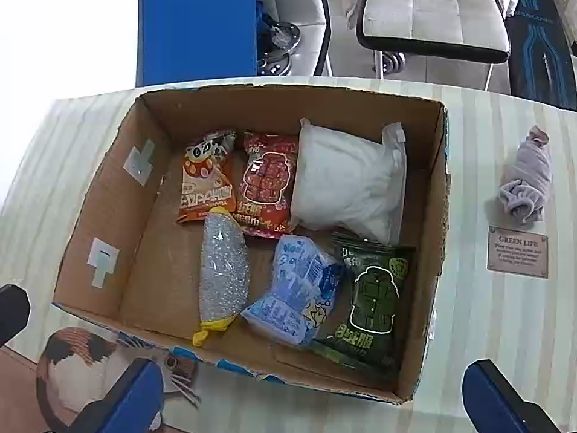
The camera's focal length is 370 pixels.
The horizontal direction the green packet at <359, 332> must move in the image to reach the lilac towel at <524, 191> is right.
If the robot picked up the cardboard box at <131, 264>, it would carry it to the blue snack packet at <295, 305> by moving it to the right in the frame.
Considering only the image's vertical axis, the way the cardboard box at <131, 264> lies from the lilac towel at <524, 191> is down.
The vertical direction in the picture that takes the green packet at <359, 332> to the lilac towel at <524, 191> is up.
